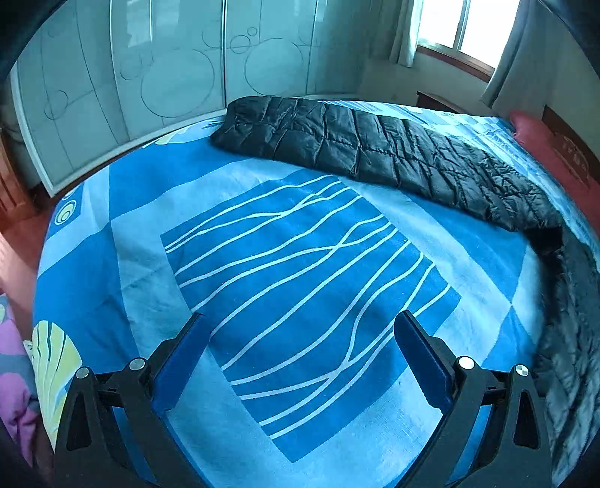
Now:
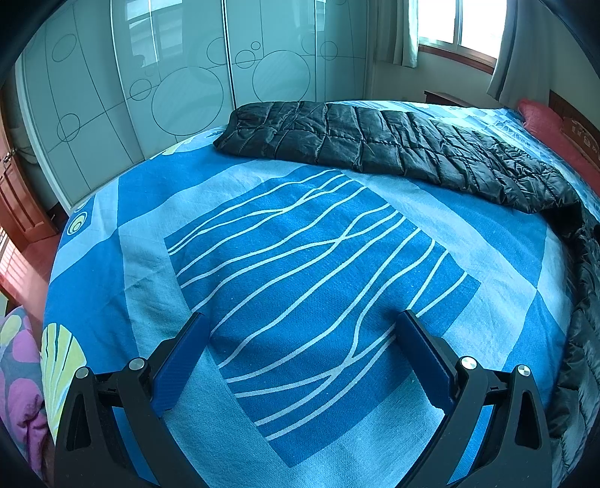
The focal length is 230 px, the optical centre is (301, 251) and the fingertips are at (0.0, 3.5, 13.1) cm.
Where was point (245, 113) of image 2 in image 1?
[243, 107]
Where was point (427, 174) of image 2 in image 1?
[419, 188]
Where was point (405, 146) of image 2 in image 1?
[399, 157]
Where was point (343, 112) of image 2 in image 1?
[341, 115]
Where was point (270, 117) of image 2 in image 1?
[269, 113]
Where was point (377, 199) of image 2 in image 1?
[372, 209]
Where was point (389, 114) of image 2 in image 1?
[386, 120]
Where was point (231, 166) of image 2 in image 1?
[228, 163]
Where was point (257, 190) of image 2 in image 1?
[255, 191]
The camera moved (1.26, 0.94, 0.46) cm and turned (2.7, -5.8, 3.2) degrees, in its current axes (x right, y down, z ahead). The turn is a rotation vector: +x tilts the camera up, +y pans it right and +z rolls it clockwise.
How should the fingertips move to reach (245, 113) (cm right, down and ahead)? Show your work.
In image 1: (243, 107)
Lens distortion: too large to triangulate
Depth by eye ≈ 22.5 cm
Right of the camera ≈ -6.5 cm
Down from the camera ≈ -15.7 cm
Offset = (right, down, depth) − fingertips = (-6.5, -15.7, 22.5) − (0.0, 3.5, 13.1) = (-6.5, -19.2, 9.4) cm
Between the fingers? no
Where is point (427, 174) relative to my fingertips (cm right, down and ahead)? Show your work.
In image 1: (419, 188)
Lens distortion: too large to triangulate
Depth by eye ≈ 16.4 cm
Right of the camera ≈ 10.5 cm
Down from the camera ≈ -6.4 cm
Offset = (right, down, depth) − fingertips = (10.5, -6.4, 16.4) − (0.0, 3.5, 13.1) = (10.5, -9.9, 3.3) cm
Between the fingers? no
